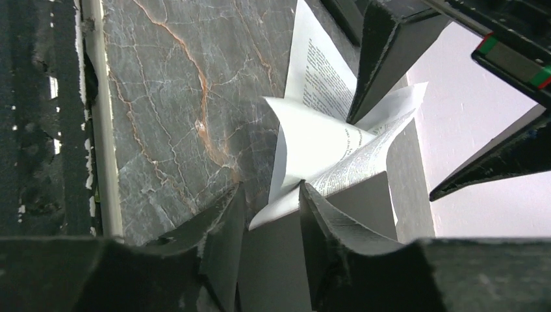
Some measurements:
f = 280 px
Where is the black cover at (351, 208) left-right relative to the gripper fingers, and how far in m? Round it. right by 0.08
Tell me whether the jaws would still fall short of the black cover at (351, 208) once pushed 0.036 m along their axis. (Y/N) Y.
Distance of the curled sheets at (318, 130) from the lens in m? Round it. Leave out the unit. 0.15
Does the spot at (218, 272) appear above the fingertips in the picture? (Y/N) N.
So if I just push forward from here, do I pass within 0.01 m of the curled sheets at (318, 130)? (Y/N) N.
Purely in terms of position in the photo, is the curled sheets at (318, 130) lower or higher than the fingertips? Higher.
